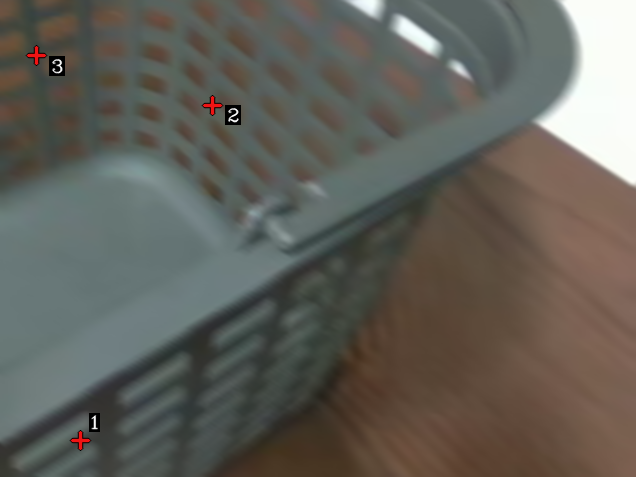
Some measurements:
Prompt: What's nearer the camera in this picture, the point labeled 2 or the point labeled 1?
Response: the point labeled 1

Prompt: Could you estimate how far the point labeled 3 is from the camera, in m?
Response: ~0.466m

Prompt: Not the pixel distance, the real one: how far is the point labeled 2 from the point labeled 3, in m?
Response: ~0.108m

